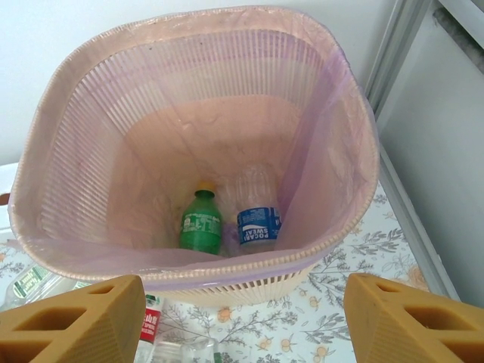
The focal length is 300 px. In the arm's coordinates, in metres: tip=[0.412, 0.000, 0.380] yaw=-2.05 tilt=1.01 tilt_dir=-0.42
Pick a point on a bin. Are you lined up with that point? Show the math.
Bin: at (113, 128)
Where the gripper would land if it went straight down: (270, 344)
Error right in the image ~ -0.157 m
Error up in the image ~ 0.199 m
Image right, in the arm's axes = (cos(yaw), sin(yaw)) = (cos(-2.05), sin(-2.05)) = (-0.461, -0.887)
Image up, in the arm's axes = (-sin(yaw), cos(yaw)) = (0.887, -0.461)
Move = error right * image right + error up * image up = -0.157 * (-0.461, -0.887) + 0.199 * (0.887, -0.461) = (0.249, 0.048) m
New position = tip + move = (0.412, 0.000) + (0.249, 0.048) = (0.661, 0.048) m
Length of the move = sqrt(0.249**2 + 0.048**2) = 0.254 m
Lined up (within 0.02 m)? 0.254 >= 0.02, so no
